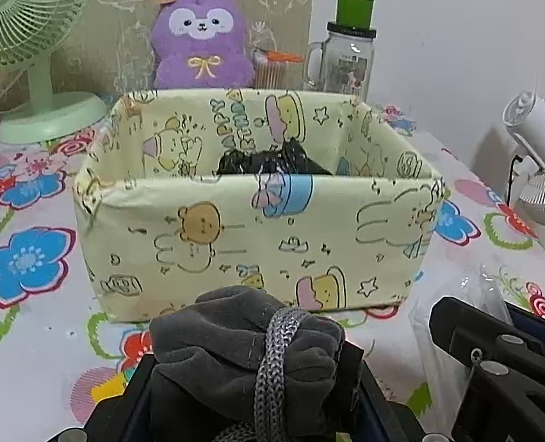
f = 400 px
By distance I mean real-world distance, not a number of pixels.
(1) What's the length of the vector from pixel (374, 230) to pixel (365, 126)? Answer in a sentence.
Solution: Measured point to point, pixel (374, 230) and pixel (365, 126) are 11.8 centimeters apart.
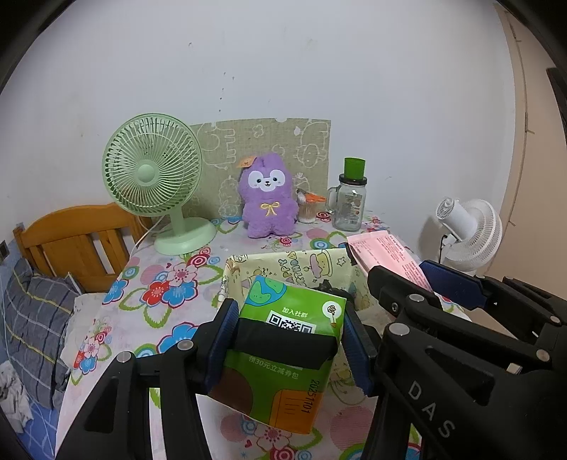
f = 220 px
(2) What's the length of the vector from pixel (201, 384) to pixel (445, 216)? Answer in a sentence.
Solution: Measured point to point, pixel (201, 384) and pixel (445, 216) are 78.0 centimeters apart.
